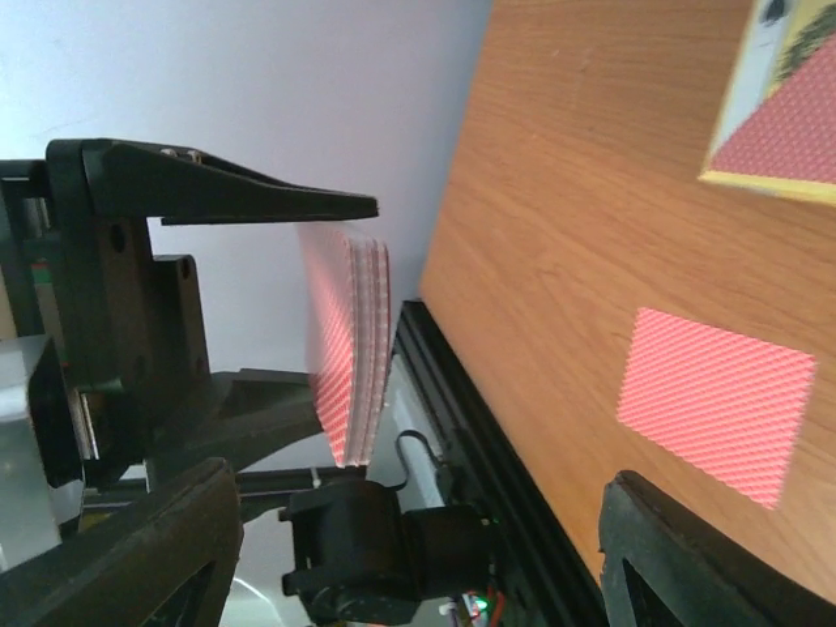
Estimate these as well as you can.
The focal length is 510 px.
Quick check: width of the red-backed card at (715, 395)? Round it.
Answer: 6 centimetres
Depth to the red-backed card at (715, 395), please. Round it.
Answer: 22 centimetres
